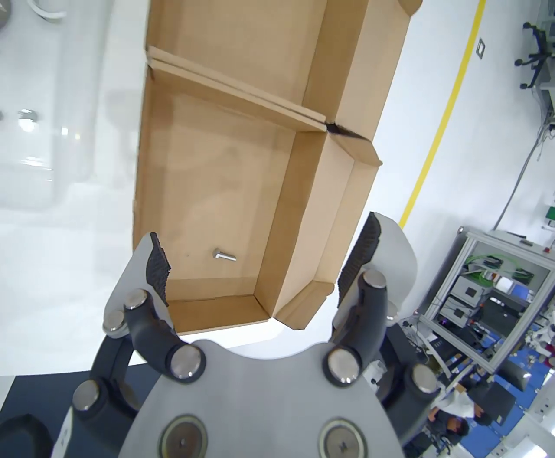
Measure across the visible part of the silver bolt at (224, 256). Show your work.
Real span ≈ 3.9 cm
Opposite edges: (213, 251), (233, 261)
Span in pixels = √((233 − 213)² + (261 − 251)²) = 22 px
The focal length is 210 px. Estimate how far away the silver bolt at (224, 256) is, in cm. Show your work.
Distance from the camera = focal length × real span / span in pixels = 210 × 3.9 / 22 = 37.2 cm
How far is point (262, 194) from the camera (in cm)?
34.2
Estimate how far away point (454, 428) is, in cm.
234.2
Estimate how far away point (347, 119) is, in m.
0.290
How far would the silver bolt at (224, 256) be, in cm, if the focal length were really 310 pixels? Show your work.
Distance from the camera = focal length × real span / span in pixels = 310 × 3.9 / 22 = 55.0 cm
